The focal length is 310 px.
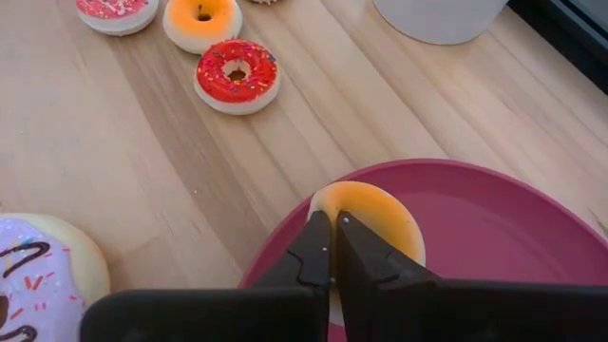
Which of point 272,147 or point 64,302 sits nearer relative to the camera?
point 64,302

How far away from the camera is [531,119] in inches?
7.91

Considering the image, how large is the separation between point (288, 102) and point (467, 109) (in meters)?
0.12

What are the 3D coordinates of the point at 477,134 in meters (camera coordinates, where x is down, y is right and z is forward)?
(-0.024, 0.110, 0.193)

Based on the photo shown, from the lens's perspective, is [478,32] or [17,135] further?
[478,32]

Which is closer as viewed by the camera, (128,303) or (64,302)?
(128,303)

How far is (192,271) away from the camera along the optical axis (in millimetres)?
152

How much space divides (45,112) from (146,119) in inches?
2.29

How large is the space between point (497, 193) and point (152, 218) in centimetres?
17.9

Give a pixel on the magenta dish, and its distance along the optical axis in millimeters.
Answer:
[494,238], 160 millimeters

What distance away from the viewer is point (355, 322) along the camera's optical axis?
75mm

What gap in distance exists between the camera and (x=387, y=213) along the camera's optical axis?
0.362ft

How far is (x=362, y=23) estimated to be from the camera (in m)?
0.22

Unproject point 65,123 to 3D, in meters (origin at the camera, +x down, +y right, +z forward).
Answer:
(-0.028, -0.136, 0.177)

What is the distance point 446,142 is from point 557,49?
0.13 m

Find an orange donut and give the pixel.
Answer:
(369, 220)

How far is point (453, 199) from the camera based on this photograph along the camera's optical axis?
0.534ft

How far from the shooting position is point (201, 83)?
0.17 metres

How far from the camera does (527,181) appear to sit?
0.18 metres
